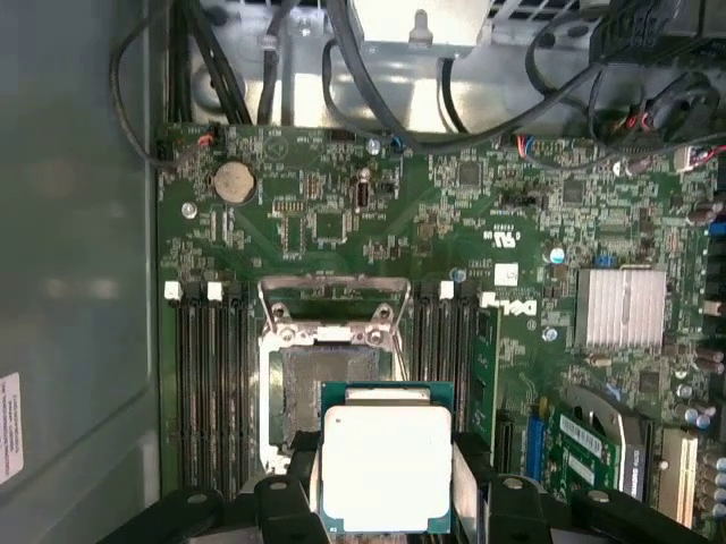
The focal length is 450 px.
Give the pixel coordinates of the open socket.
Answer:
(320, 377)

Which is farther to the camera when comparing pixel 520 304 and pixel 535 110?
pixel 520 304

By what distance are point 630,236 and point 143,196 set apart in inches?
10.28

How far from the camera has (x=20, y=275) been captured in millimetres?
132

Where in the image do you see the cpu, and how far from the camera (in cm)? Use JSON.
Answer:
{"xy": [386, 458], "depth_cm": 14.2}

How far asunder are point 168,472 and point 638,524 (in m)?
0.228

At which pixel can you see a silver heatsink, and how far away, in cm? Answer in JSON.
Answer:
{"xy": [621, 307], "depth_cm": 24.1}

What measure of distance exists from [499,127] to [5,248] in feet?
0.700

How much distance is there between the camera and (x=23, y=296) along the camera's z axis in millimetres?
133

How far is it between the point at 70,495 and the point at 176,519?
10.2 centimetres

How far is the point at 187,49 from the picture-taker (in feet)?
0.789

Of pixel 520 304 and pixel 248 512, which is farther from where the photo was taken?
pixel 520 304

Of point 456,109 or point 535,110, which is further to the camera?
point 456,109

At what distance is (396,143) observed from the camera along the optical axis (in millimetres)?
218

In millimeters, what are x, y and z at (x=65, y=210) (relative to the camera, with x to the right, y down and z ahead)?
(-103, -23, 153)

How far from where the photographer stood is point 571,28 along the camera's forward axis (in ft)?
0.814

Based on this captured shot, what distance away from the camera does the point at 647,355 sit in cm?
25.6

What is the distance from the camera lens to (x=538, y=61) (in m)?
0.254

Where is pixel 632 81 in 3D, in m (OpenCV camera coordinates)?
(0.153, -0.112, 0.252)

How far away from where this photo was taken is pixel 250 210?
235 millimetres
